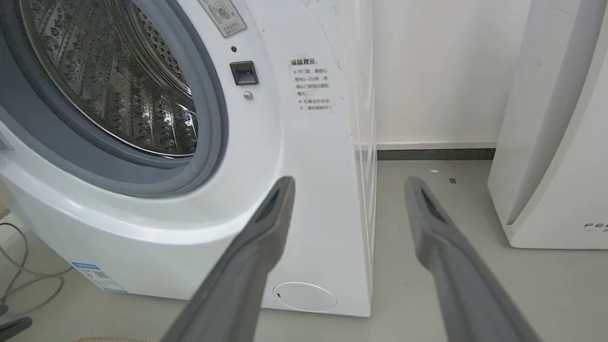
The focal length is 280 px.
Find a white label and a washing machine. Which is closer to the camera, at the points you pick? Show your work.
White label: pixel (309, 74), depth ≈ 23.3 cm
Washing machine: pixel (125, 159), depth ≈ 44.5 cm
Comparison: 23.3 < 44.5
Answer: white label
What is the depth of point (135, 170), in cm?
41.9
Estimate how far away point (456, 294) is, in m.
0.069
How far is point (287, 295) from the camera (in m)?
0.492
